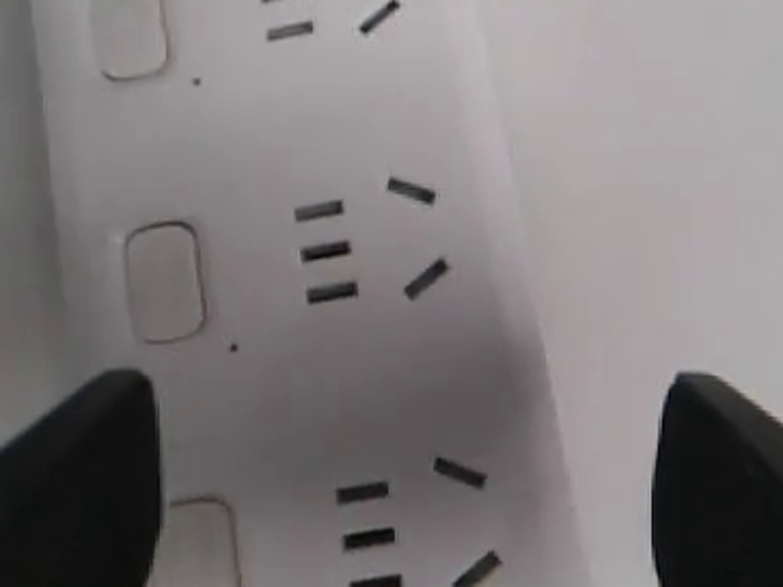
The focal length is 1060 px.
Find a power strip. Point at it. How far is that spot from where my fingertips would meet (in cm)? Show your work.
Where the fingertips would meet: pixel (406, 506), depth ≈ 12.0 cm
Power strip: pixel (281, 165), depth ≈ 16.3 cm
Ahead = object depth - fingertip depth = 16.3 - 12.0 = 4.3 cm
Right of the fingertips ≈ -1.9 cm
Down from the fingertips ≈ -4.0 cm
Total distance = sqrt(ahead^2 + right^2 + down^2) = sqrt(4.3^2 + (-1.9)^2 + (-4.0)^2) = 6.2 cm
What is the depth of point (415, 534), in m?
0.15
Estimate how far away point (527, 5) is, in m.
0.19
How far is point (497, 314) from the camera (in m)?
0.16
